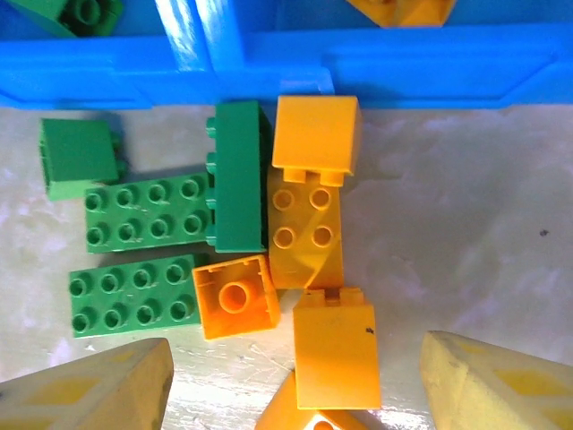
Operator: The bright blue three-bin plastic tray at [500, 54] is on the left or the right of the end effector?
Robot: Right
Operator: The yellow brick at [319, 129] is on the left or the right of the end effector?
Robot: Right
Operator: The orange brick at [237, 300] is on the left or the right of the end effector?
Robot: Left
Operator: After going 0.091 meters forward, am I still short of the bright blue three-bin plastic tray?
Robot: Nope
Operator: How far should I advance the hand so its fingertips are level with the orange brick at [237, 300]? Round it.
Robot: 0.05 meters
Operator: For the hand to aim right at the bright blue three-bin plastic tray, up or down according to its camera?
Robot: Up
